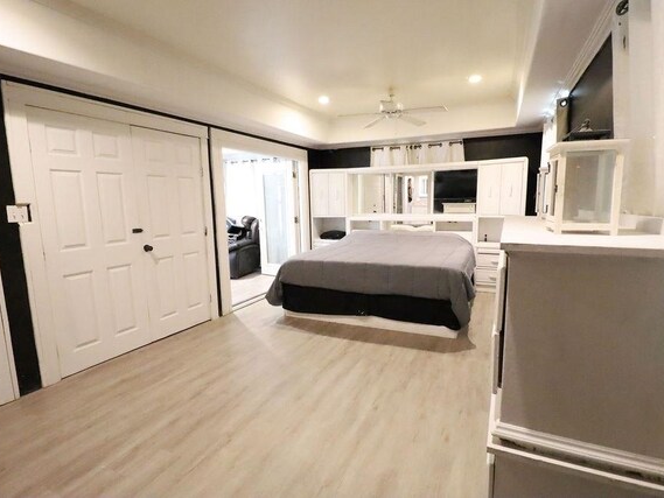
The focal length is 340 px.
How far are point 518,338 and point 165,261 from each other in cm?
330

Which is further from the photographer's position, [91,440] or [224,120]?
[224,120]

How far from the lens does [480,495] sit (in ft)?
4.91

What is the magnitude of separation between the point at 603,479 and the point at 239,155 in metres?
6.47

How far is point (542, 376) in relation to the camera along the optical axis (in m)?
0.84

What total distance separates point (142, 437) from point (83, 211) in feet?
5.96

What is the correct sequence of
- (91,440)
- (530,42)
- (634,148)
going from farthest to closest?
(530,42) > (91,440) > (634,148)

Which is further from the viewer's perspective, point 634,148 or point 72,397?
point 72,397

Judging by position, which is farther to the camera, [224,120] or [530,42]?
[224,120]

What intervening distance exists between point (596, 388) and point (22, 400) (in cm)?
325

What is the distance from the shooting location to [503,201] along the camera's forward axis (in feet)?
15.1

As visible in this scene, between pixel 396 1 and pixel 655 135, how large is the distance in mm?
1775

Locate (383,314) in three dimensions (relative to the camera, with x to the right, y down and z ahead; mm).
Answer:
(519, 658, 3381)

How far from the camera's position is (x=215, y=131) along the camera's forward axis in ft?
12.3

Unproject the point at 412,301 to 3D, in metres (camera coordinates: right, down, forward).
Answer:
(0.78, 0.51, 3.23)

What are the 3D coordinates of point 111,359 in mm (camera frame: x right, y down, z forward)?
(-1887, 949, 2912)

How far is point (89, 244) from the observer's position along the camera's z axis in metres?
2.76

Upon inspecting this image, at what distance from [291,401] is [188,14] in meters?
2.68

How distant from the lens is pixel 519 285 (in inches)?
32.7

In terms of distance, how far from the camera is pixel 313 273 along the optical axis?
11.6 feet

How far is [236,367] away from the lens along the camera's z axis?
8.94ft

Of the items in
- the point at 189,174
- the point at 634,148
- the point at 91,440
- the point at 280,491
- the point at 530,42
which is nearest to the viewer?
the point at 634,148

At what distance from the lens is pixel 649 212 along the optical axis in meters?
1.06
